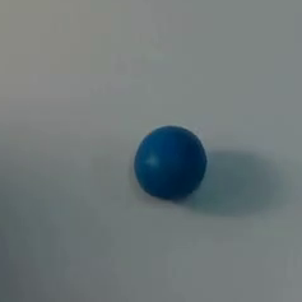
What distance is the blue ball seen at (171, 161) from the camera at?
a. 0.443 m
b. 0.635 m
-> a
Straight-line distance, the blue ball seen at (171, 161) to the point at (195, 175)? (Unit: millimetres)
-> 17 mm
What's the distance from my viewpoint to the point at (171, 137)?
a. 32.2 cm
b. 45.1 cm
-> b
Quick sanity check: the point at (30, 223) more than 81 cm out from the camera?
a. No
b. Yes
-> a
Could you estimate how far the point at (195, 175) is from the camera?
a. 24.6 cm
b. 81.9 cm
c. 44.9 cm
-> c
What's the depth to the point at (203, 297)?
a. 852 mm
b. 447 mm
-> b
